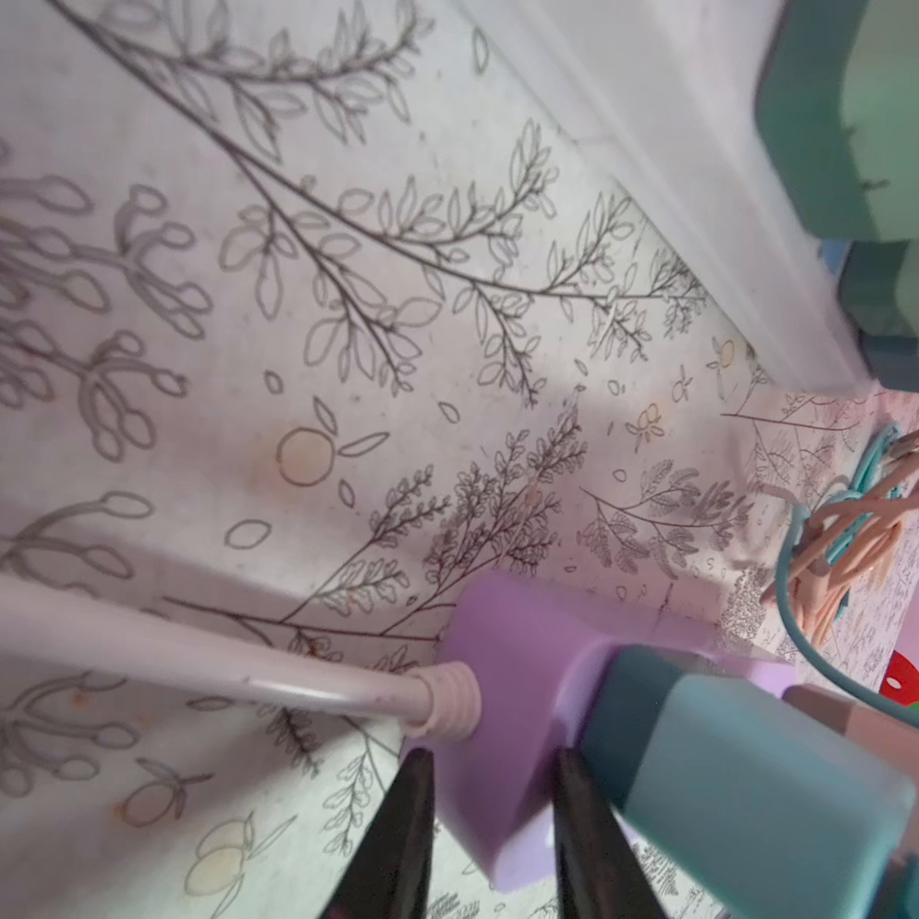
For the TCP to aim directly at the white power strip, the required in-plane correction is 2cm to the right and 10cm up.
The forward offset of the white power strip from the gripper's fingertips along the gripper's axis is 3cm.
